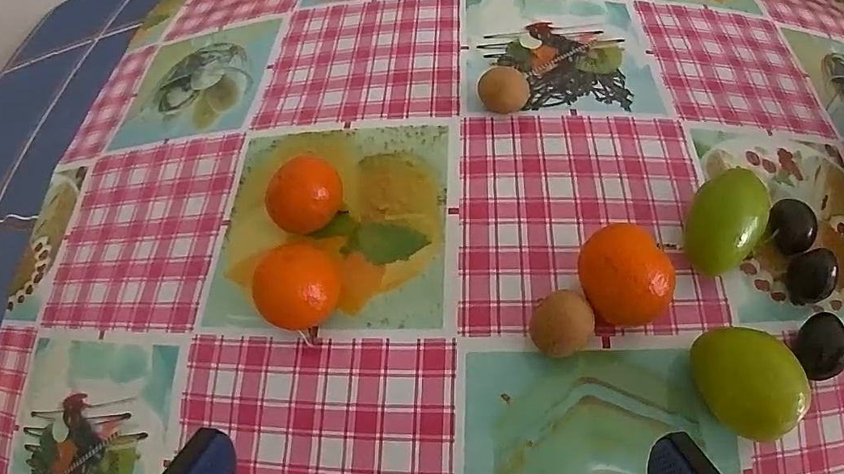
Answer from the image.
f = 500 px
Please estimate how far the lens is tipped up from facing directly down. About 32°.
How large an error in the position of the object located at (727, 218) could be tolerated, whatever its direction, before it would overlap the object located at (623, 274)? About 18 millimetres.
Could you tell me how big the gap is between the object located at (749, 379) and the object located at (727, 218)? About 27 millimetres.
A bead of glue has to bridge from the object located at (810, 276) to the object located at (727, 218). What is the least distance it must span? About 23 millimetres.
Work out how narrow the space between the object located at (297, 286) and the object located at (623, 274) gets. About 93 millimetres.
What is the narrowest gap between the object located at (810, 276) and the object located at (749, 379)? About 45 millimetres.
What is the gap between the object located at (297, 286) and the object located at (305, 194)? About 17 millimetres.
